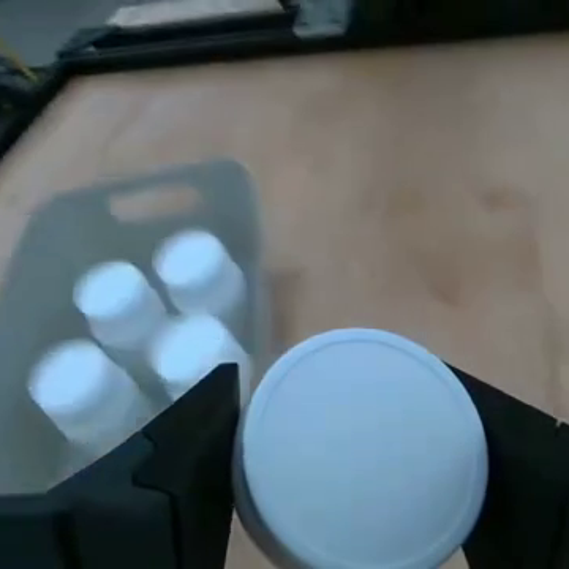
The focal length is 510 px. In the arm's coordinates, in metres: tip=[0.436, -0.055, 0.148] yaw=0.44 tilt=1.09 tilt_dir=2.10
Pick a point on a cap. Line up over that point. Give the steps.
Cap: pixel (364, 465)
Where the gripper would land: (362, 563)
Gap right in the image ≈ 0.006 m
Gap up in the image ≈ -0.030 m (measured parallel to the ground, though from here the point appears above the landing spot)
Image right, in the arm's axes = (cos(yaw), sin(yaw)) = (cos(0.44), sin(0.44)) = (0.905, 0.426)
Image up, in the arm's axes = (-sin(yaw), cos(yaw)) = (-0.426, 0.905)
Move = gap right * image right + gap up * image up = 0.006 * (0.905, 0.426) + (-0.030) * (-0.426, 0.905) = (0.018, -0.025) m
Goal = tip + move = (0.436, -0.055) + (0.018, -0.025) = (0.454, -0.080) m
Length of the move = sqrt(0.018^2 + (-0.025)^2) = 0.031 m
Already lined up (within 0.02 m)? 0.031 >= 0.02, so no
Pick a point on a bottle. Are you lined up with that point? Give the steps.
Bottle: pixel (82, 389)
Where the gripper would land: (362, 563)
Gap right in the image ≈ -0.111 m
Gap up in the image ≈ 0.056 m
Image right, in the arm's axes = (cos(yaw), sin(yaw)) = (cos(0.44), sin(0.44)) = (0.905, 0.426)
Image up, in the arm's axes = (-sin(yaw), cos(yaw)) = (-0.426, 0.905)
Move = gap right * image right + gap up * image up = -0.111 * (0.905, 0.426) + 0.056 * (-0.426, 0.905) = (-0.124, 0.003) m
Goal = tip + move = (0.436, -0.055) + (-0.124, 0.003) = (0.312, -0.052) m
Length of the move = sqrt((-0.124)^2 + 0.003^2) = 0.124 m
Lined up (within 0.02 m)? 0.124 >= 0.02, so no
